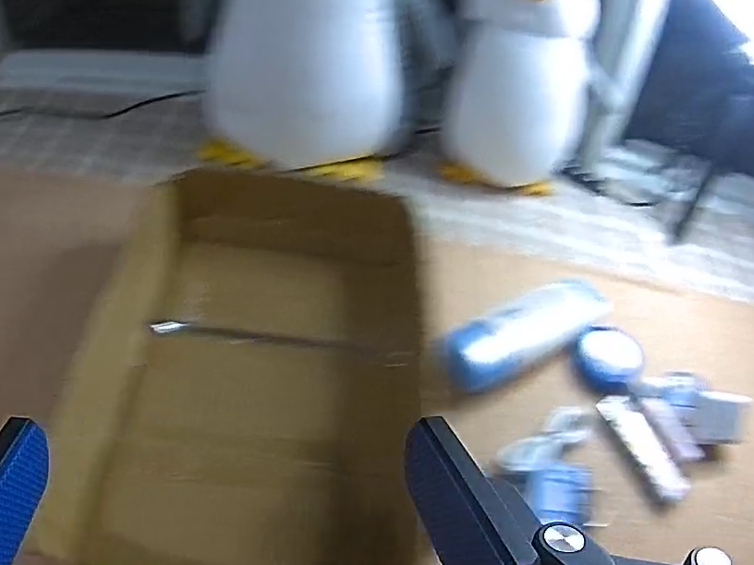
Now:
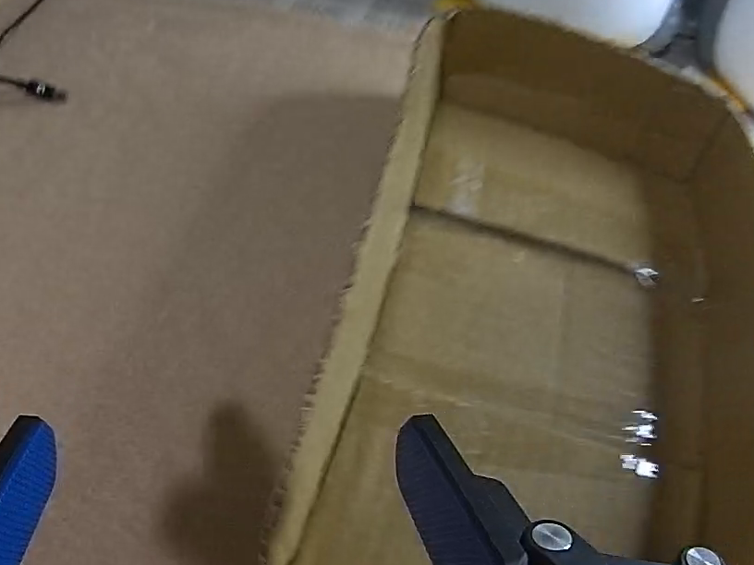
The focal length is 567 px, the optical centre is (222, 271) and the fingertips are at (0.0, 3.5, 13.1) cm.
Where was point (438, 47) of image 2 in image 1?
[168, 203]
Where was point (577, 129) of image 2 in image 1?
[290, 242]
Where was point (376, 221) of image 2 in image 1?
[92, 341]
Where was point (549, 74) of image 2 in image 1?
[260, 207]
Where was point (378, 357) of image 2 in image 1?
[127, 425]
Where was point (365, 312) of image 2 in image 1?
[101, 396]
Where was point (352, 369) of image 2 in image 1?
[97, 435]
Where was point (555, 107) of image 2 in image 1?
[270, 229]
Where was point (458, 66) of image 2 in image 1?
[193, 211]
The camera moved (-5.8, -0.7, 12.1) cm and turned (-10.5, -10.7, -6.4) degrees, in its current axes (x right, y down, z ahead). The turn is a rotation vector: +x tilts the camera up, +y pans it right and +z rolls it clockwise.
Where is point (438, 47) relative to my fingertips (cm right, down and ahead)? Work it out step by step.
Match in image 1: (168, 203)
Lens distortion: too large to triangulate
Depth ≈ 24.5 cm
Right of the camera ≈ 10.4 cm
Down from the camera ≈ -10.9 cm
Offset = (right, down, depth) - fingertips = (10.4, -10.9, 24.5) - (0.0, 3.5, 13.1) = (10.4, -14.4, 11.4) cm
If I closed now, would that point be between the fingertips? no
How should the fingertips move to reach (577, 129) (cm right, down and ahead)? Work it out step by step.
Match in image 1: (290, 242)
Lens distortion: too large to triangulate
Depth ≈ 24.7 cm
Right of the camera ≈ 18.5 cm
Down from the camera ≈ -7.4 cm
Offset = (right, down, depth) - fingertips = (18.5, -7.4, 24.7) - (0.0, 3.5, 13.1) = (18.5, -10.9, 11.6) cm
If I closed now, would that point be between the fingertips? no
